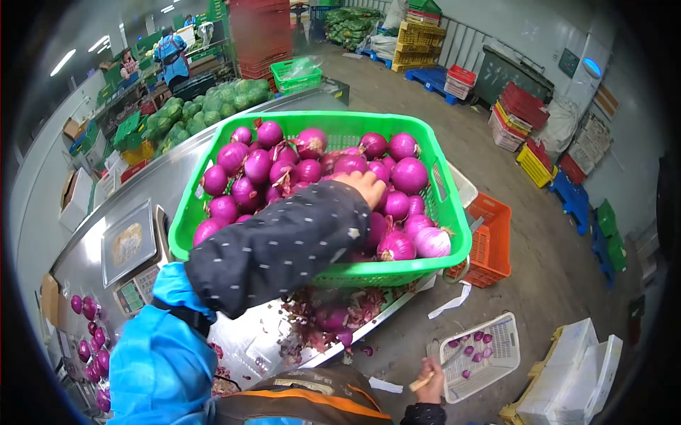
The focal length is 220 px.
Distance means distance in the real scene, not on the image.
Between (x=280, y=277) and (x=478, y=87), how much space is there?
4.153 metres

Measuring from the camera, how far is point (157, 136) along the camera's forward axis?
5.127 ft

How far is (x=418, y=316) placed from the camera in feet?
4.162

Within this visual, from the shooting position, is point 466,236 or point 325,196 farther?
point 466,236

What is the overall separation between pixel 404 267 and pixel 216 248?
264mm

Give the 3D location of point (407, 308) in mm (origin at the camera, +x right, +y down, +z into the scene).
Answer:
(428, 667, 1289)

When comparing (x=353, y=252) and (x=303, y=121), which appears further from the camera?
(x=303, y=121)

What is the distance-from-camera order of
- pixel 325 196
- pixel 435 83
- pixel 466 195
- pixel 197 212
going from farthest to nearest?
pixel 435 83 > pixel 466 195 > pixel 197 212 > pixel 325 196

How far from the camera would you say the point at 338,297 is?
0.574m

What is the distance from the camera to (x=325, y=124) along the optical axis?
0.571 metres

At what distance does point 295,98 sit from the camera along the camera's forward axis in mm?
1123

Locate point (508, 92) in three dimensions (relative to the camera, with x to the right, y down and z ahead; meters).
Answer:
(2.223, -1.559, 1.971)

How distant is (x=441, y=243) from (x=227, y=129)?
23.08 inches

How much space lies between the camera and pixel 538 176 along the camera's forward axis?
2.200 m

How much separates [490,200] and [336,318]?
1623 millimetres

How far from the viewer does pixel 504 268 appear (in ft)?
3.881

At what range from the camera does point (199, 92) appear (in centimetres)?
207.0

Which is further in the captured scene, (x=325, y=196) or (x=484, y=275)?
(x=484, y=275)

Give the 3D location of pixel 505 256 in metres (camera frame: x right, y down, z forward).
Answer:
(1.206, 0.358, 1.257)

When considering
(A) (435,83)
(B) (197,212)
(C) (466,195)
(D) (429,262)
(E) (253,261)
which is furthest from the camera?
(A) (435,83)

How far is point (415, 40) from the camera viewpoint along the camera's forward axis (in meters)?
3.211

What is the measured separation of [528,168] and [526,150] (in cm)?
26.4

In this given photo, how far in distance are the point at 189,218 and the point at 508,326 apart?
1751mm
